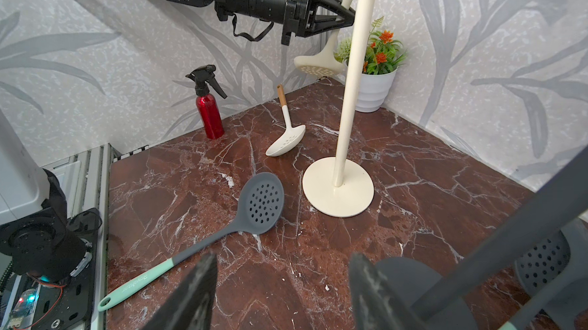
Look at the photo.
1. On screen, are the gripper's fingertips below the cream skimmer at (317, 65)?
yes
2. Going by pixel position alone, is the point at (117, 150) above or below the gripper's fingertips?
above
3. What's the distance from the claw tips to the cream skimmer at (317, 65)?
37.4 cm
